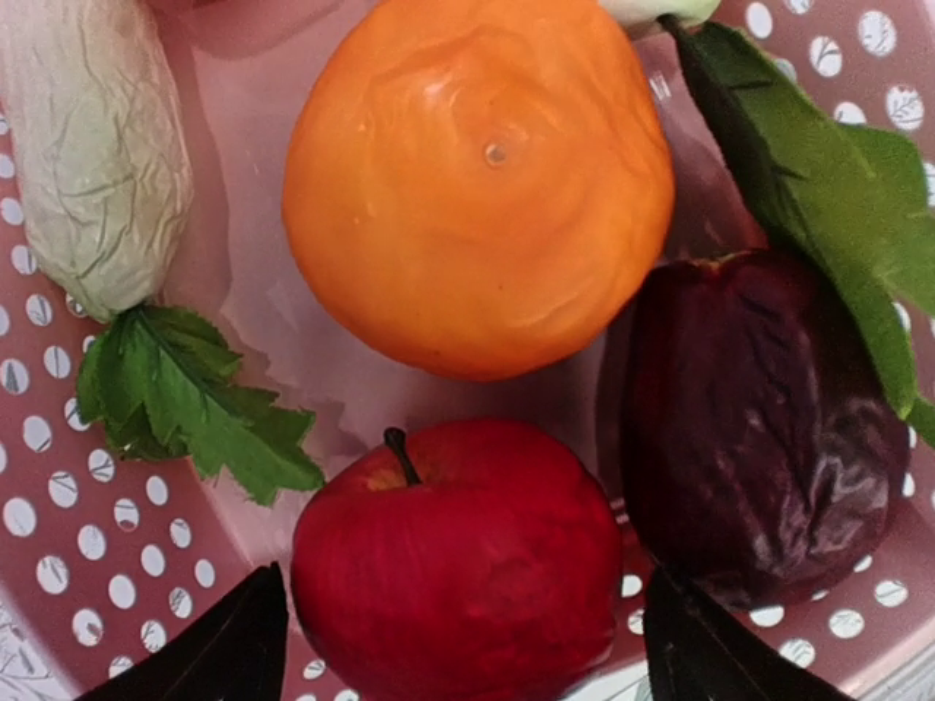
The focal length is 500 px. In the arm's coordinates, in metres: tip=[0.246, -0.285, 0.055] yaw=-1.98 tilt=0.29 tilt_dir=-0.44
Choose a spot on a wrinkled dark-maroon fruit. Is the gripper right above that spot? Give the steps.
Wrinkled dark-maroon fruit: pixel (753, 424)
Going straight down, the gripper lands at: (465, 596)
Offset right in the image ≈ 0.051 m
Offset up in the image ≈ 0.040 m
Image right, in the arm's axes = (cos(yaw), sin(yaw)) = (cos(-1.98), sin(-1.98)) = (-0.398, -0.917)
Image up, in the arm's axes = (-sin(yaw), cos(yaw)) = (0.917, -0.398)
Move = offset right · image right + offset up · image up = 0.051 · (-0.398, -0.917) + 0.040 · (0.917, -0.398) = (0.016, -0.063) m
Goal = tip + move = (0.246, -0.285) + (0.016, -0.063) = (0.262, -0.348) m
Length of the move = √(0.016² + (-0.063)²) = 0.065 m
Lined up (within 0.02 m)? 0.065 ≥ 0.02, so no
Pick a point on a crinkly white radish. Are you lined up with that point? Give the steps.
Crinkly white radish: pixel (95, 146)
Going straight down, the gripper lands at: (465, 596)
Offset right in the image ≈ -0.080 m
Offset up in the image ≈ 0.096 m
Image right, in the arm's axes = (cos(yaw), sin(yaw)) = (cos(-1.98), sin(-1.98)) = (-0.398, -0.917)
Image up, in the arm's axes = (-sin(yaw), cos(yaw)) = (0.917, -0.398)
Move = offset right · image right + offset up · image up = -0.080 · (-0.398, -0.917) + 0.096 · (0.917, -0.398) = (0.120, 0.035) m
Goal = tip + move = (0.246, -0.285) + (0.120, 0.035) = (0.366, -0.250) m
Length of the move = √(0.120² + 0.035²) = 0.125 m
Lined up (within 0.02 m)? 0.125 ≥ 0.02, so no
